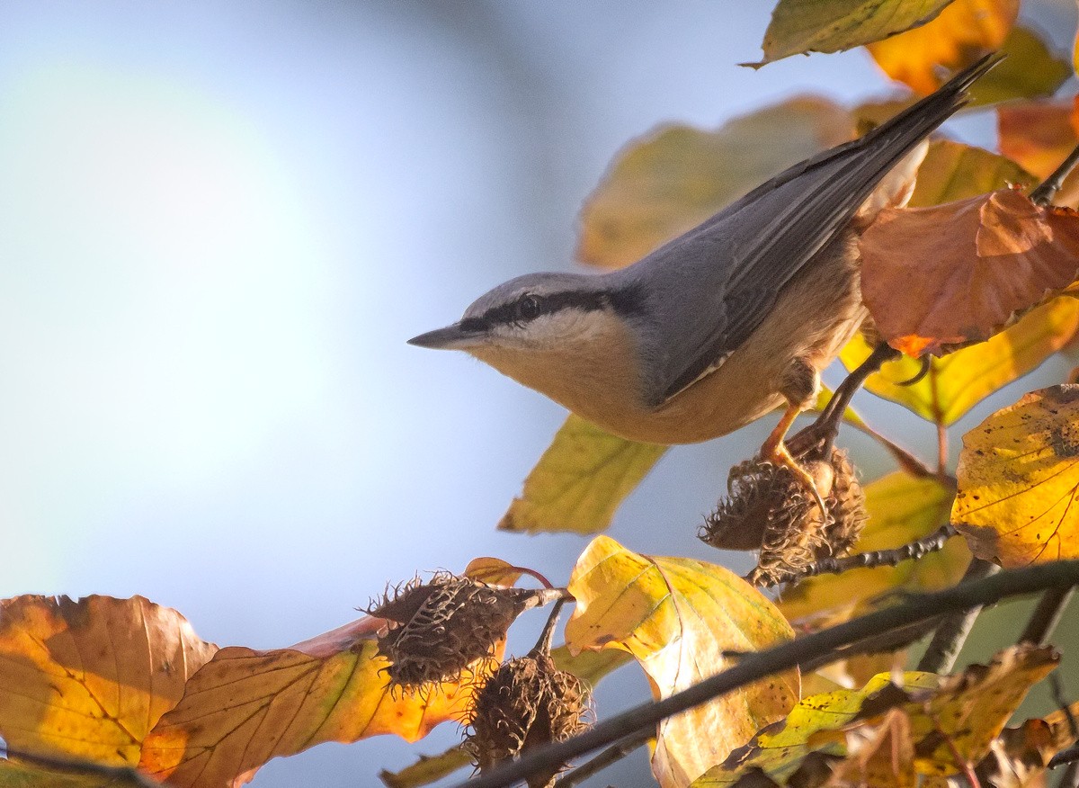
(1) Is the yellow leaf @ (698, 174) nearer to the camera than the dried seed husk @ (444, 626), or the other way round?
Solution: Closer: the dried seed husk
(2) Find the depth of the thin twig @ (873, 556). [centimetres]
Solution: Its depth is about 27.1 cm.
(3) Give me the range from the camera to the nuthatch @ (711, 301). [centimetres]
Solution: Depth: 32.5 cm.
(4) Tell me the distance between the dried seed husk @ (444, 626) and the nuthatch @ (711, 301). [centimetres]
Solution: 11.0 cm
